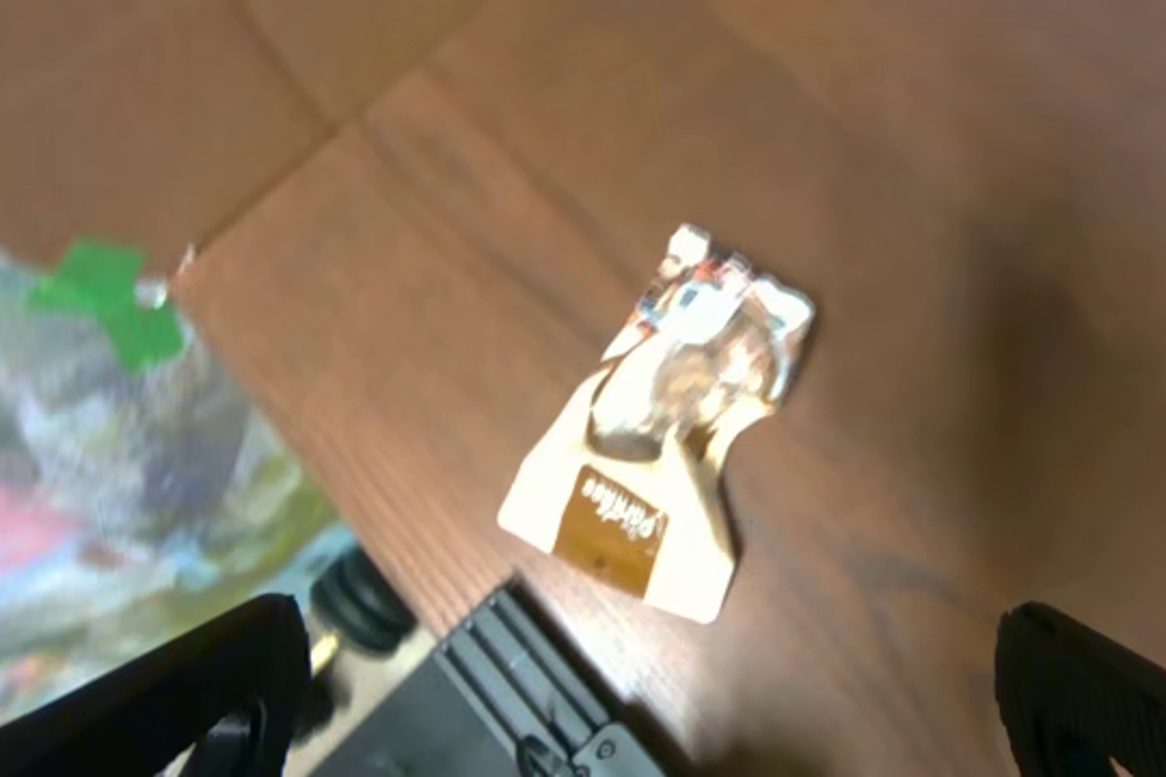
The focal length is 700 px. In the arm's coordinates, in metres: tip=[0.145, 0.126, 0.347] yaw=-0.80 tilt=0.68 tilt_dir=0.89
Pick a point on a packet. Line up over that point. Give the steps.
Packet: at (614, 499)
Where the gripper would land: (703, 564)
Gap right in the image ≈ -0.053 m
Gap up in the image ≈ 0.037 m
Image right, in the arm's axes = (cos(yaw), sin(yaw)) = (cos(-0.80), sin(-0.80)) = (0.697, -0.717)
Image up, in the arm's axes = (-sin(yaw), cos(yaw)) = (0.717, 0.697)
Move = gap right * image right + gap up * image up = -0.053 * (0.697, -0.717) + 0.037 * (0.717, 0.697) = (-0.010, 0.064) m
New position = tip + move = (0.145, 0.126) + (-0.010, 0.064) = (0.135, 0.190) m
Length of the move = sqrt((-0.010)^2 + 0.064^2) = 0.065 m
Lined up to begin with (within 0.02 m)? 0.065 >= 0.02, so no
